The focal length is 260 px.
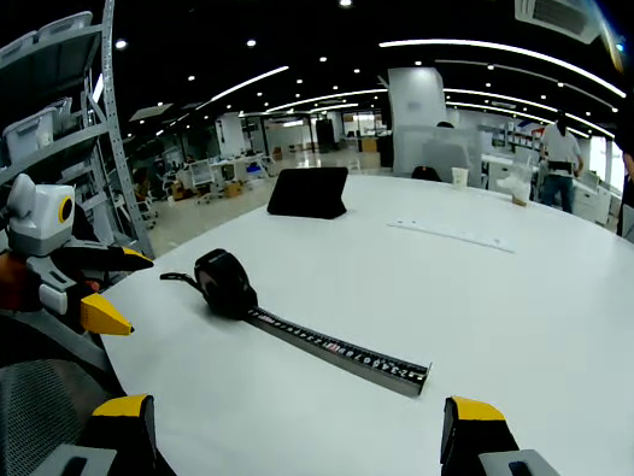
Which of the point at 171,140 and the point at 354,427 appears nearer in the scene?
the point at 354,427

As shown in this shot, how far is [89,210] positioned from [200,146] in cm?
504.7

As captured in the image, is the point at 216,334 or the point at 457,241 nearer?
the point at 216,334

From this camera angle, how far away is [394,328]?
10.75 inches

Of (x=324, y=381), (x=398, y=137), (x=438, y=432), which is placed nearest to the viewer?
(x=438, y=432)

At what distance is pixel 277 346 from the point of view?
0.266m

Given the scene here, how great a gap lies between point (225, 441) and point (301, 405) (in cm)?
7.8

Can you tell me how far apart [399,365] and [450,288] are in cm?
17.3

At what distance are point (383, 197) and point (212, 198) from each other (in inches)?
165.46

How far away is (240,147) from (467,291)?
567.8 cm

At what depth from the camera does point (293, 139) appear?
17.351ft

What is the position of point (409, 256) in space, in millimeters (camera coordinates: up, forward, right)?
(-28, 426, 161)

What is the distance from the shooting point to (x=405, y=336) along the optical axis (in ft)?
0.846

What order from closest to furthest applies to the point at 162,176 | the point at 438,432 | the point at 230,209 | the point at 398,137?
the point at 438,432
the point at 398,137
the point at 230,209
the point at 162,176

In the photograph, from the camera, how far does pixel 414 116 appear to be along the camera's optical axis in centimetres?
482.3

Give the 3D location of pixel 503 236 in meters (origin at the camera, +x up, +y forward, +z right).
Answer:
(0.019, 0.471, 0.425)

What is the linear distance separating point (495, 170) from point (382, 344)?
2.648 metres

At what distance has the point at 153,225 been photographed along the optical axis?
358.4cm

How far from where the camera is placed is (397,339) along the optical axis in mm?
257

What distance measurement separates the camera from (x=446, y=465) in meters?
0.051

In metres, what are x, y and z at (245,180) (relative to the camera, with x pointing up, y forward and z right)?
(1.155, 4.762, -1.372)

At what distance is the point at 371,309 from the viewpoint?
0.309 meters

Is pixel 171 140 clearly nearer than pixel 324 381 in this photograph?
No
